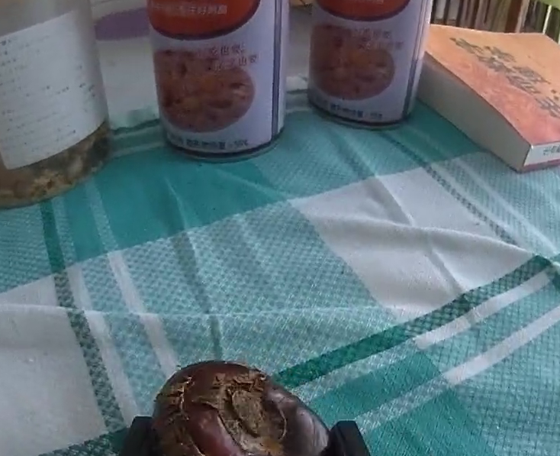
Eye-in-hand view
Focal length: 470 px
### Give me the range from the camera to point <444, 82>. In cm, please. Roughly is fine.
26 centimeters.

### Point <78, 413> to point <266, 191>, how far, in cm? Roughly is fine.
12 centimeters.

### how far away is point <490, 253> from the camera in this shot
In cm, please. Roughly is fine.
18 centimeters.

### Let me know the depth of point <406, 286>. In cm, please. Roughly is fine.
17 centimeters.

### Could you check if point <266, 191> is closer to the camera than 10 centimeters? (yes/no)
No.

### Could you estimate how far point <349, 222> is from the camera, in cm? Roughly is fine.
19 centimeters.

